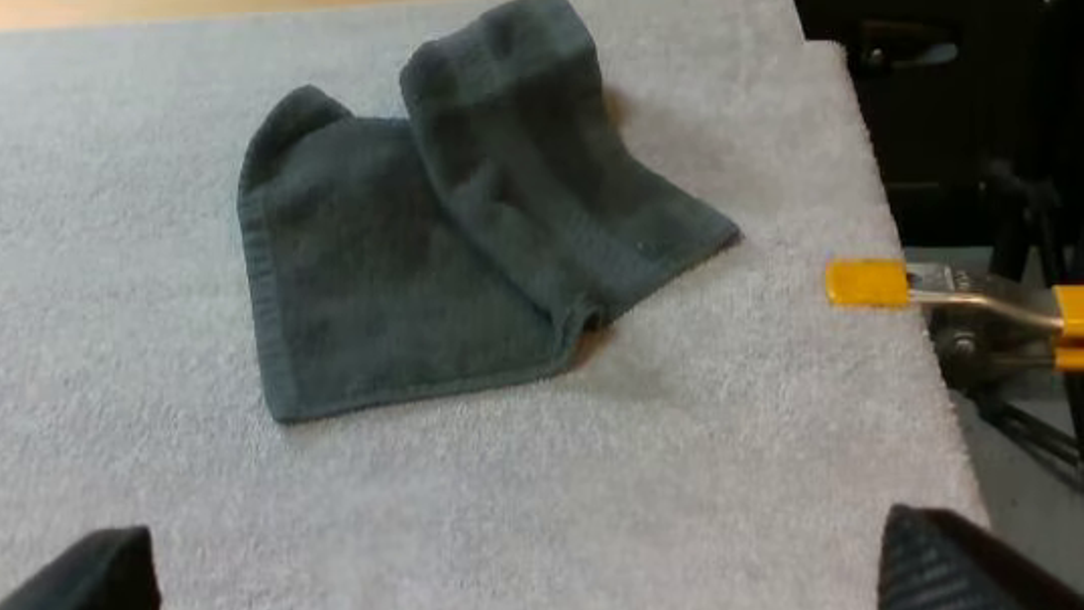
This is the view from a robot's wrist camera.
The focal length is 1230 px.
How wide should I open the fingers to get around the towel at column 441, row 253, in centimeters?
Approximately 19.9 centimeters.
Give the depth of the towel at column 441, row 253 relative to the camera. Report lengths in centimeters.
Approximately 57.2 centimeters.
